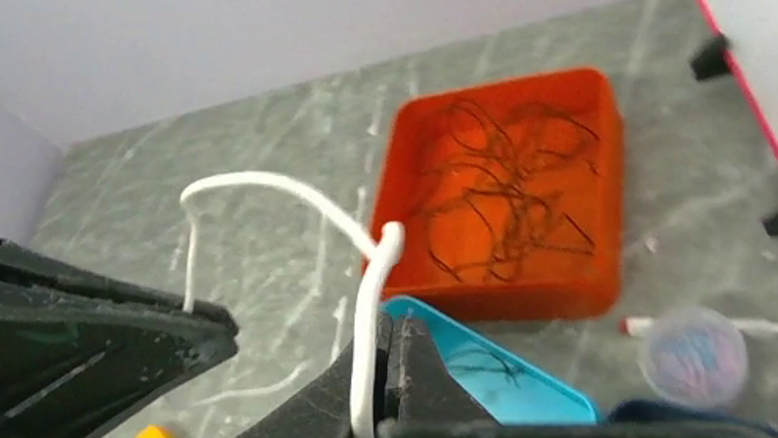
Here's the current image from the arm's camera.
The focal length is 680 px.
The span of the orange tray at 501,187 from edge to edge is 19.3cm.
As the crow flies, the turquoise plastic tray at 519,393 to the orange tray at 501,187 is 17.7cm.
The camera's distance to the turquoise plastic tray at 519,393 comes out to 48.2cm.
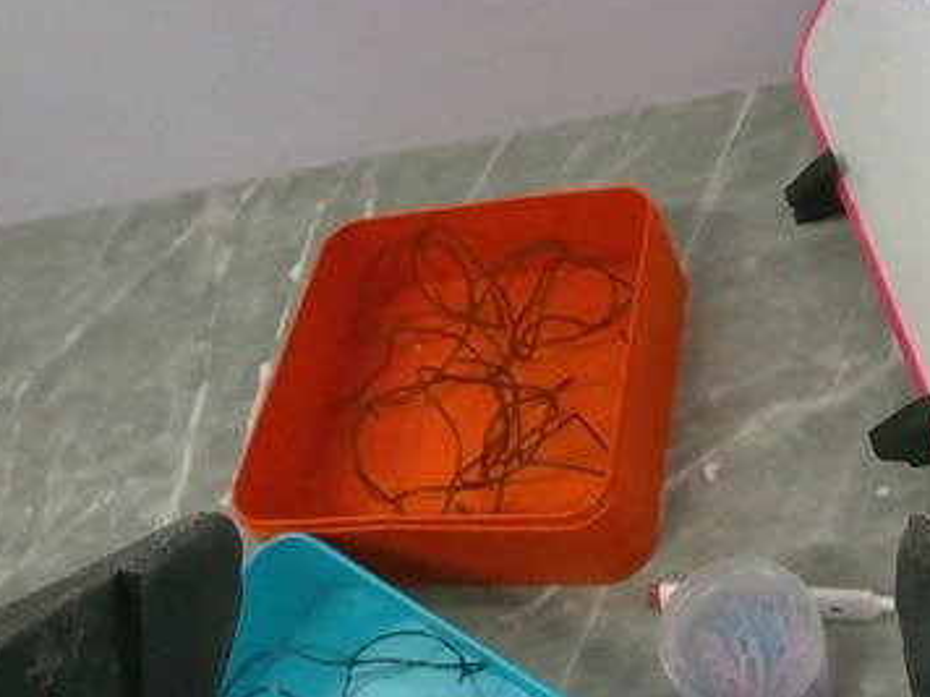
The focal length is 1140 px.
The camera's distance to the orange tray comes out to 56.4cm.
